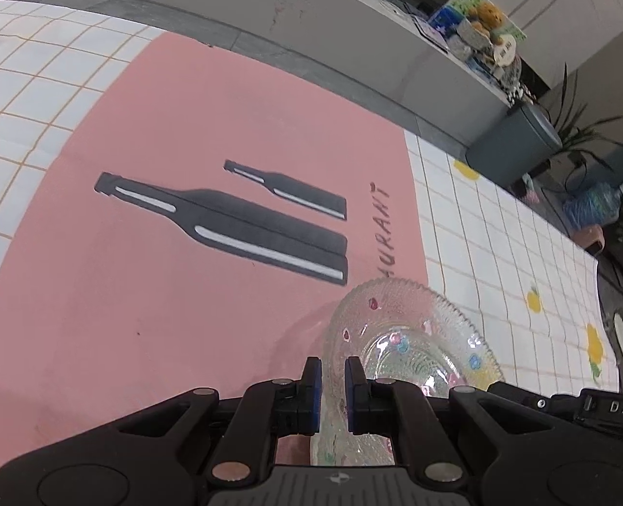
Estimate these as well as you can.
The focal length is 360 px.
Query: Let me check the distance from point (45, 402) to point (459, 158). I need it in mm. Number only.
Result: 1558
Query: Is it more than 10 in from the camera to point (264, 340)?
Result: no
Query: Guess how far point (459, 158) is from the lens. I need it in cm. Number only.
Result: 140.9
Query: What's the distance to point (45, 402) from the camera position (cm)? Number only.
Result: 12.2
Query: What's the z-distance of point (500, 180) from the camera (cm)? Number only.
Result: 137.4
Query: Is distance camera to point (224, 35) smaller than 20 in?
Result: no
